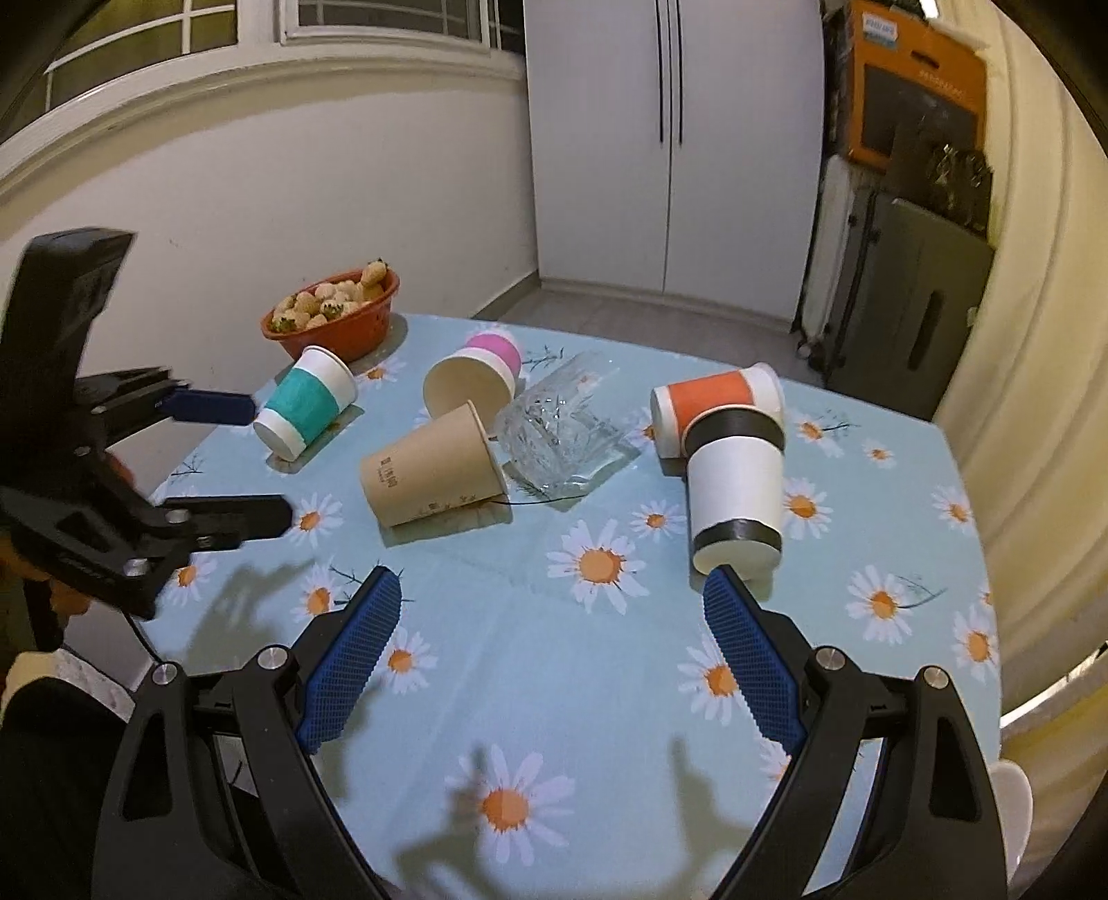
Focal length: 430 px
Between saying the teal-banded cup near x=317, y=388 is on the photo's right and saying it is on the photo's left, which is accurate, the first or the second? the second
With x growing to the right, is centre_x minus the teal-banded cup near x=317, y=388's x greater than zero? yes
